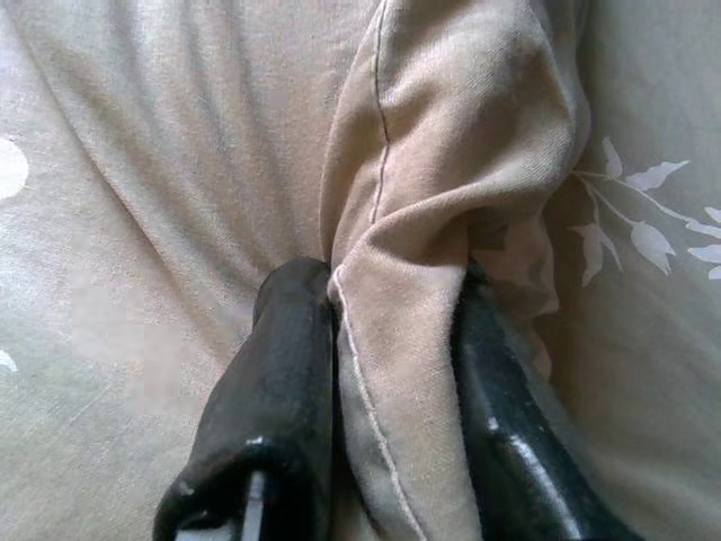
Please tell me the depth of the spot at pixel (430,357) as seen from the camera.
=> Roughly 6.1 centimetres
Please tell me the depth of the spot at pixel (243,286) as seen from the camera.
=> Roughly 9.7 centimetres
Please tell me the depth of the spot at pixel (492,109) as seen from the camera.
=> Roughly 7.3 centimetres
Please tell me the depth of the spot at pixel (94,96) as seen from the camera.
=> Roughly 9.6 centimetres
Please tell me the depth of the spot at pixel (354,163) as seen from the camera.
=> Roughly 8.6 centimetres
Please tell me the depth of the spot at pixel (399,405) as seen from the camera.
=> Roughly 6.1 centimetres
